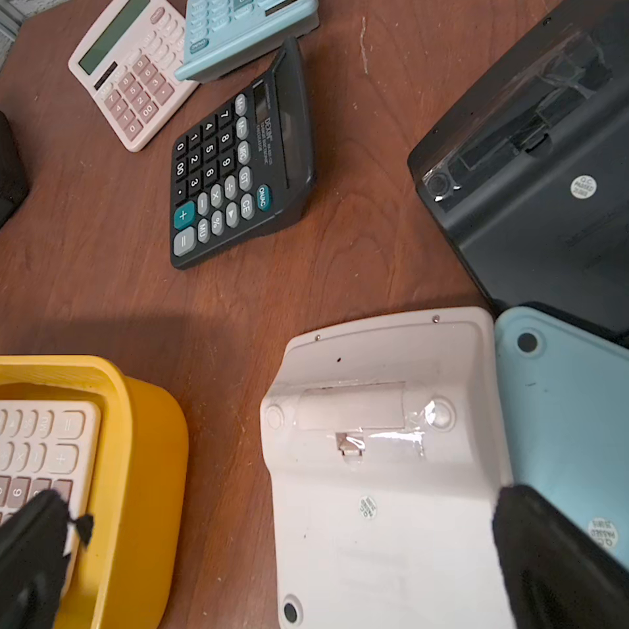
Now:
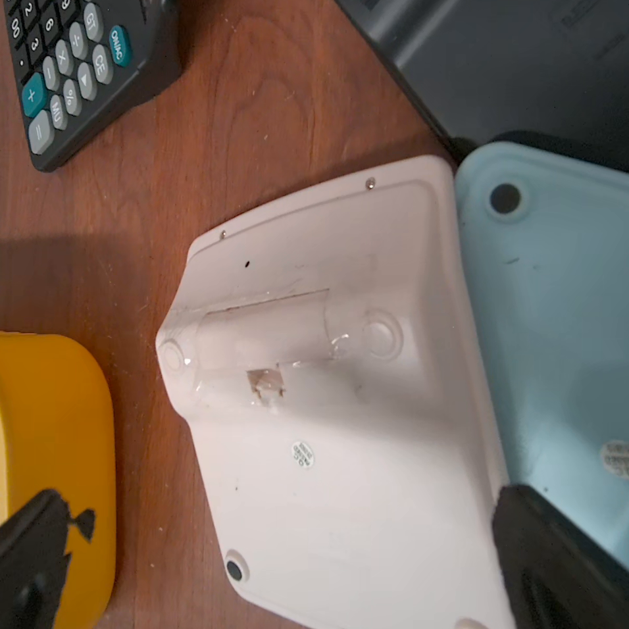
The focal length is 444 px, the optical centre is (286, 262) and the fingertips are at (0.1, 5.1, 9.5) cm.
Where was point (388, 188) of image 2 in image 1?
[448, 323]
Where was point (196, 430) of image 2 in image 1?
[277, 484]
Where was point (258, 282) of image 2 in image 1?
[348, 372]
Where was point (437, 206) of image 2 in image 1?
[482, 340]
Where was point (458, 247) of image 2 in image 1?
[495, 369]
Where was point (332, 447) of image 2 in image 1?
[393, 501]
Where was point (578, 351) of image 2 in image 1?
[574, 450]
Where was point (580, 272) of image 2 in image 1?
[575, 397]
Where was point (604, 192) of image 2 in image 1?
[592, 349]
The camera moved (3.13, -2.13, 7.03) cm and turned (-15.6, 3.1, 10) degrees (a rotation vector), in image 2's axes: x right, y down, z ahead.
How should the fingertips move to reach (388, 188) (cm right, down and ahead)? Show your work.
In image 1: (448, 323)
Lens distortion: small
Corrected for the turn = (448, 323) rotated by (15.6, -3.1, -10) degrees = (420, 175)
Disparity in x = 420 - 388 = 32 px
Pixels from centre = 420 - 286 = 134 px
Depth = (focal length × move right - pixels from centre × move ahead) / disparity = (444 × 3.13 - 134 × 7.03) / 32 = (1389.72 - 942.02) / 32 = 447.7 / 32 = 14.0 cm
Right of the camera = (x - centre x) × depth / focal length = (388 - 286) × 14.0 / 444 = 3.2 cm
Down from the camera = (y - centre y) × depth / focal length = (188 - 262) × 14.0 / 444 = -2.3 cm
From the fingertips = (right, down, depth) - fingertips = (3.2, -2.3, 14.0) - (0.1, 5.1, 9.5) = (3.1, -7.4, 4.5) cm
Would the fingertips close on that exact spot? no
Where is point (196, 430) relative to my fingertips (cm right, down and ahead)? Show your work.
In image 1: (277, 484)
Lens distortion: small
Corrected for the turn = (277, 484) rotated by (15.6, -3.1, -10) degrees = (280, 349)
Disparity in x = 280 - 196 = 84 px
Pixels from centre = 280 - 286 = -6 px
Depth = (focal length × move right - pixels from centre × move ahead) / disparity = (444 × 3.13 - (-6) × 7.03) / 84 = (1389.72 - (-42.18)) / 84 = 1431.9 / 84 = 17.0 cm
Right of the camera ≈ -3.4 cm
Down from the camera ≈ 6.0 cm
From the fingertips = (right, down, depth) - fingertips = (-3.4, 6.0, 17.0) - (0.1, 5.1, 9.5) = (-3.5, 0.9, 7.5) cm
Would the fingertips close on that exact spot? no
